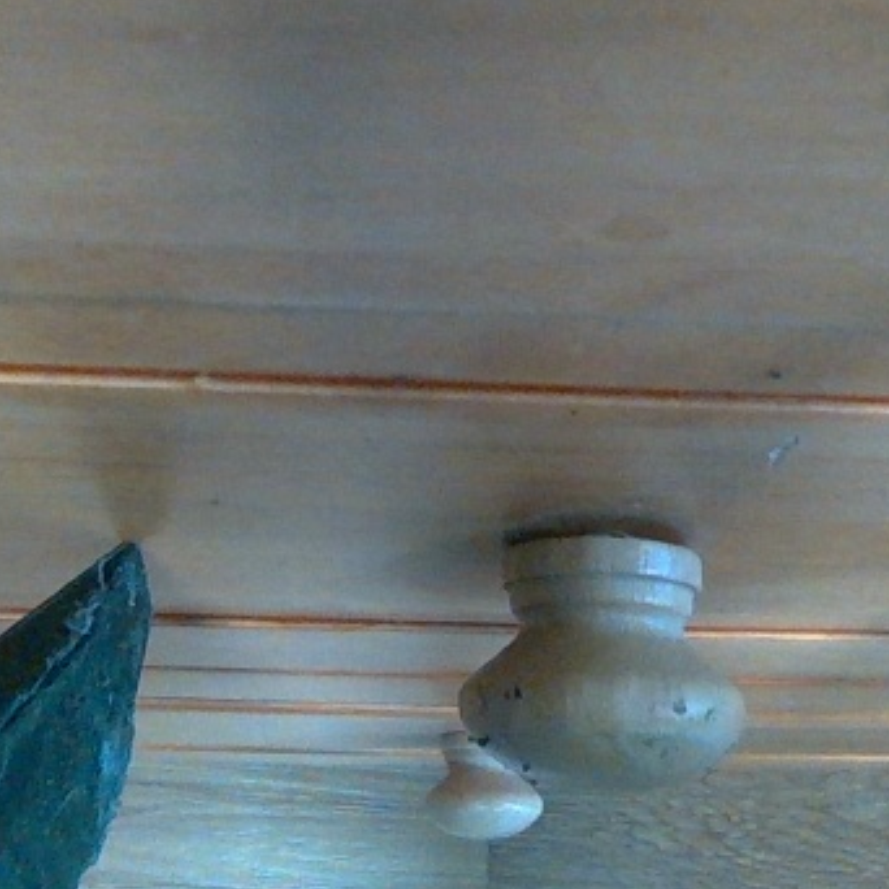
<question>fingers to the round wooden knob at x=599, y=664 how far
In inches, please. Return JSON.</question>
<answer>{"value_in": 0.6}</answer>
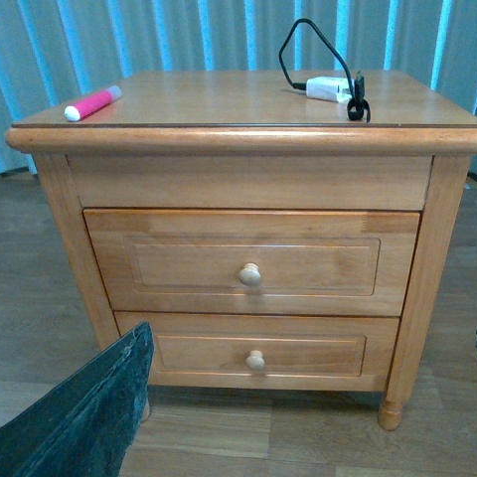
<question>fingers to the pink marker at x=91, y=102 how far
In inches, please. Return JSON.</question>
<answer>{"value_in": 16.9}</answer>
